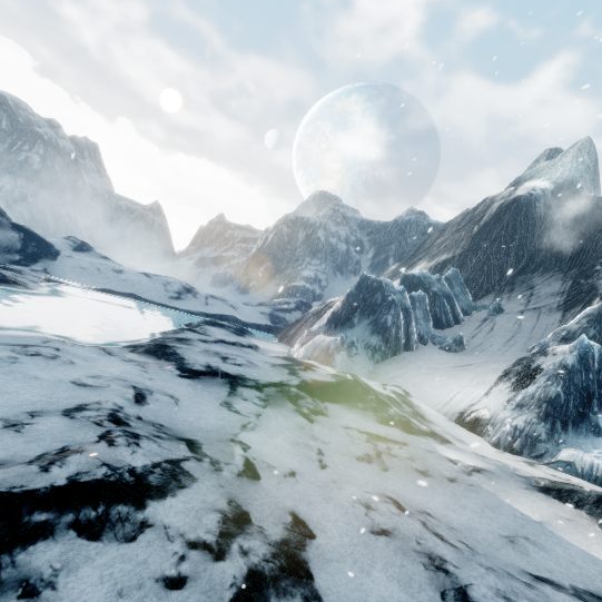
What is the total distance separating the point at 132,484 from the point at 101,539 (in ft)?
2.90

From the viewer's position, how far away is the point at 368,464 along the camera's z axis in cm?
890

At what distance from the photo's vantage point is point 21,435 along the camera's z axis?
5.11m

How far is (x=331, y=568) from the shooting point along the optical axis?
16.0 feet

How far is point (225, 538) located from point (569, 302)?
3585 centimetres

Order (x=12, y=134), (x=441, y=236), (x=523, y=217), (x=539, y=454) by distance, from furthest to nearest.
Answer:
(x=12, y=134)
(x=441, y=236)
(x=523, y=217)
(x=539, y=454)

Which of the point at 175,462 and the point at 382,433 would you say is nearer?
the point at 175,462

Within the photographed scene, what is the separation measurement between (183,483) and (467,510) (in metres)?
6.71

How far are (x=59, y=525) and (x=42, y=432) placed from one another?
2236 millimetres

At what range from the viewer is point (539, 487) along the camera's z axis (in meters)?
10.3

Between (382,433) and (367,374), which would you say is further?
(367,374)

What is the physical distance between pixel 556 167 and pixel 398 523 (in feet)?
184

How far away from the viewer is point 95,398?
744cm

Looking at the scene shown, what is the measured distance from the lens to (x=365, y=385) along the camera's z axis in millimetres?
14639

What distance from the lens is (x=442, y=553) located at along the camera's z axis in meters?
5.83

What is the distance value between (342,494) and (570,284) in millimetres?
35908

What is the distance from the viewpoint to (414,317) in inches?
1142

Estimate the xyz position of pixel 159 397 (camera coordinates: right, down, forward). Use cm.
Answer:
(-362, 249, 888)

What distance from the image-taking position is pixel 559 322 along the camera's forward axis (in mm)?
29215

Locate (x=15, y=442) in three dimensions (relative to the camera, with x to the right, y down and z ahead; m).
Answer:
(-4.13, 2.05, 4.90)

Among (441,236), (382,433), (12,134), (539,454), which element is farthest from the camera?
(12,134)

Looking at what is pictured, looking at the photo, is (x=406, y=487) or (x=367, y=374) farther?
(x=367, y=374)

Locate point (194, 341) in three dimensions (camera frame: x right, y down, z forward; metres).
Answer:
(-5.40, 2.05, 17.65)
